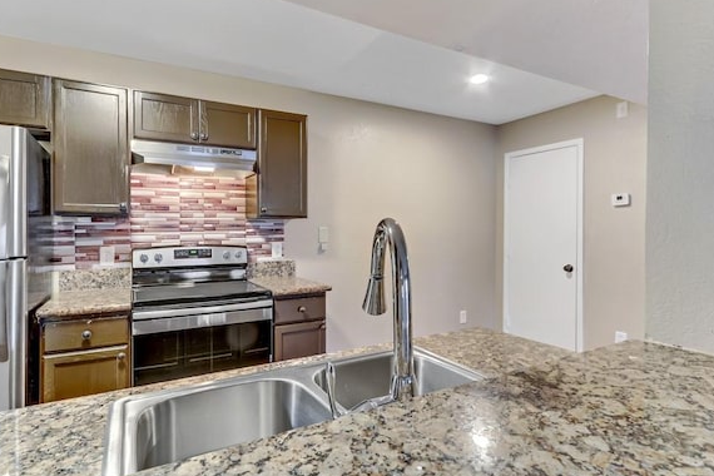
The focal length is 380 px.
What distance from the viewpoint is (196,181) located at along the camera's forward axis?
2.73m

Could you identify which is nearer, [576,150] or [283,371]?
[283,371]

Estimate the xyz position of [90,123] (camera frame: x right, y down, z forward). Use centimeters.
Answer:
(-153, -66, 213)

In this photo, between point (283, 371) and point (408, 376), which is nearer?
point (408, 376)

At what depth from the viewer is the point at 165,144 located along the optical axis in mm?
2305

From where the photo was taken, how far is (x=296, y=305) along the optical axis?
8.01ft

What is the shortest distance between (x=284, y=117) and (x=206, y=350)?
1633 millimetres

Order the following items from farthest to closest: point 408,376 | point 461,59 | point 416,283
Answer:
point 416,283
point 461,59
point 408,376

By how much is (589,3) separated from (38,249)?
280cm

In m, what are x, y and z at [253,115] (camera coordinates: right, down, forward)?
(-0.71, -0.84, 2.59)

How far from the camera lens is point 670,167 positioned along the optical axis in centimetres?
67

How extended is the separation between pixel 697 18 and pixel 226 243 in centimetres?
272

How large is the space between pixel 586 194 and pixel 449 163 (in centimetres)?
123

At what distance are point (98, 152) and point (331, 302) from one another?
1967mm

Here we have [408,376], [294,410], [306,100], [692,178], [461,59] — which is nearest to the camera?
[692,178]

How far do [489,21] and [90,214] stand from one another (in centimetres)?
233

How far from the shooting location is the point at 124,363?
6.42 feet

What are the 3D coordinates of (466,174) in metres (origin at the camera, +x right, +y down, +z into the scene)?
(1.13, -0.66, 4.00)

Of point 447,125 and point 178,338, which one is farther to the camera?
point 447,125

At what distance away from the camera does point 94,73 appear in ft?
7.71

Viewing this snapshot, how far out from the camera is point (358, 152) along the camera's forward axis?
336 centimetres

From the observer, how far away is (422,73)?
2.76 metres

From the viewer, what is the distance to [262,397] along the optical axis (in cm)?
102
